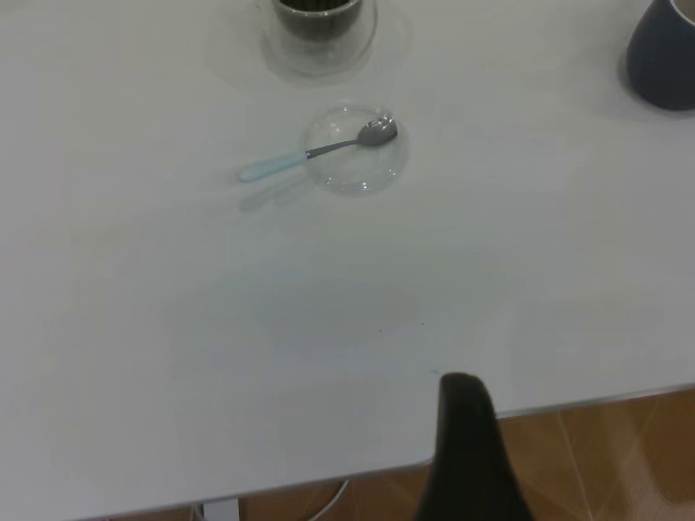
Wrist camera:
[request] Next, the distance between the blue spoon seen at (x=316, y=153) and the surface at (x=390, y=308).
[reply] 152 mm
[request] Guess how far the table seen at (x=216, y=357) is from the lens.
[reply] 486 mm
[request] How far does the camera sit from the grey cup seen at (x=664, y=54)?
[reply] 533 mm
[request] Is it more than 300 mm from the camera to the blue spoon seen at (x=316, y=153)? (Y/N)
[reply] Y
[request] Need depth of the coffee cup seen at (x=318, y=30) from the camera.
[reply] 548 mm
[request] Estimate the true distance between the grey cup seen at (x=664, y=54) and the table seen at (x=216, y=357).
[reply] 421 mm
